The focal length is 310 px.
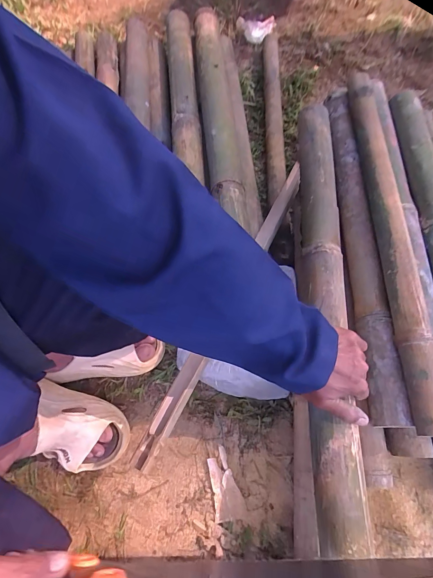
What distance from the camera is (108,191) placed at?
0.19 meters

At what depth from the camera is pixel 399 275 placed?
456 mm

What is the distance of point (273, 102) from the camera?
0.77 meters

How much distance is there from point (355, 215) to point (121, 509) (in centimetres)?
64.0

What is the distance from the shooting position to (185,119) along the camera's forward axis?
715mm

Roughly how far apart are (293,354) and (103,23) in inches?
51.11

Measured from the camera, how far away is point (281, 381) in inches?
14.82

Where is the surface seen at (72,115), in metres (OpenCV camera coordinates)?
(-0.078, -0.093, 0.175)

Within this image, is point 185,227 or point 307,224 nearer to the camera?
point 185,227

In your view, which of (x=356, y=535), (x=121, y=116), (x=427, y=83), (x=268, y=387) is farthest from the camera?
(x=427, y=83)

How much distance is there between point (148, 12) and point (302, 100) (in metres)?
0.80

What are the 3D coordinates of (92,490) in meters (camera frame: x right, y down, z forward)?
(-0.210, 0.343, 0.523)

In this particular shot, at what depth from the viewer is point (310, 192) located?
0.52 meters

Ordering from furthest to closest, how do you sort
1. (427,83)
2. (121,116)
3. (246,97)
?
(246,97), (427,83), (121,116)

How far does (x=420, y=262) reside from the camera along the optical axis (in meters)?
0.49

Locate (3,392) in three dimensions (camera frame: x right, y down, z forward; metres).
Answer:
(-0.217, 0.106, 0.321)

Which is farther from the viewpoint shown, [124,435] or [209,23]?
[209,23]

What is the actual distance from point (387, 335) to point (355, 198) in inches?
9.89

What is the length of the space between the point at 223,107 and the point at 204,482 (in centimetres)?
84.0

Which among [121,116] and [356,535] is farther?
[356,535]

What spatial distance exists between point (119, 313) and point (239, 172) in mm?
454

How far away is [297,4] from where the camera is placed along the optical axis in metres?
0.76

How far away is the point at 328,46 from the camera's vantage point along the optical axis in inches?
29.27
